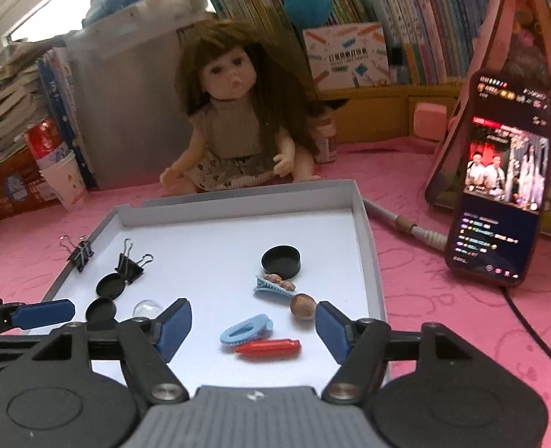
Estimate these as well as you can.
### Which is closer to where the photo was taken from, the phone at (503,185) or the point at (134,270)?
I'd say the phone at (503,185).

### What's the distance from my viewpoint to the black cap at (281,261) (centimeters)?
Close to 25.9 centimeters.

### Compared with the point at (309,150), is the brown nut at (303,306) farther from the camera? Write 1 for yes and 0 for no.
0

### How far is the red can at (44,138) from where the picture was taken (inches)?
15.0 inches or so.

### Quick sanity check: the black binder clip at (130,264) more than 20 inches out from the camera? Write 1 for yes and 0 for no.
0

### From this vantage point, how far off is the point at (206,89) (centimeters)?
33.9 centimeters, roughly.

